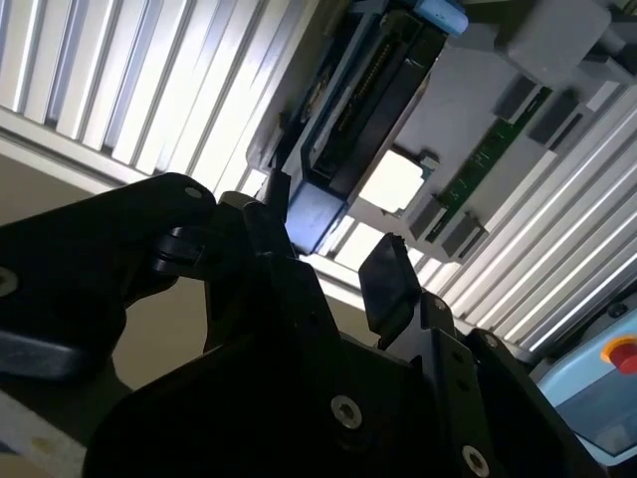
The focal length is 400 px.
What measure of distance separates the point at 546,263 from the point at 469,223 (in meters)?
0.11

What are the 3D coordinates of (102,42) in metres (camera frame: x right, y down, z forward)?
(-0.143, -0.130, 0.260)

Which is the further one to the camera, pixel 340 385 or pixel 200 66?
pixel 200 66

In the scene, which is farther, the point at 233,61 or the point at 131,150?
the point at 131,150

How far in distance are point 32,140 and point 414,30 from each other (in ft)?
0.99

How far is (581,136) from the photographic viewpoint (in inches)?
12.00

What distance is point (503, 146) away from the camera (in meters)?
0.28

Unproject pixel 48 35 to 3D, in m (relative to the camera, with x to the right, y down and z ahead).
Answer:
(-0.177, -0.133, 0.257)

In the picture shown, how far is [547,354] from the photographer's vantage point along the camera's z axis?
433 millimetres

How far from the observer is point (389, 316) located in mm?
128

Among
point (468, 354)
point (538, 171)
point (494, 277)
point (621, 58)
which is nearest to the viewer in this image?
point (468, 354)

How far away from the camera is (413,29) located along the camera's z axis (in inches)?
5.00

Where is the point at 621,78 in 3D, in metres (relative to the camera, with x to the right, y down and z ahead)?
(0.197, -0.103, 0.252)

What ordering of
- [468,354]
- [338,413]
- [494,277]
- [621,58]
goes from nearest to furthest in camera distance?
[338,413], [468,354], [621,58], [494,277]

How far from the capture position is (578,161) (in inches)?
12.43

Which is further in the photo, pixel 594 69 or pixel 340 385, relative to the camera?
pixel 594 69

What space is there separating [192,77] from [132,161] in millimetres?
82

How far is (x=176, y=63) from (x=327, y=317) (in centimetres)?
24.9

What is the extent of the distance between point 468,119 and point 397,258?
196mm

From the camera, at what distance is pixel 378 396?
81 mm

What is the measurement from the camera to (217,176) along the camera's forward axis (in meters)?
0.31

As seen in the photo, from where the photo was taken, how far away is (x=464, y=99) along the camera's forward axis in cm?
28.1

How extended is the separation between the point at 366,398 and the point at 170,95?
27.0cm
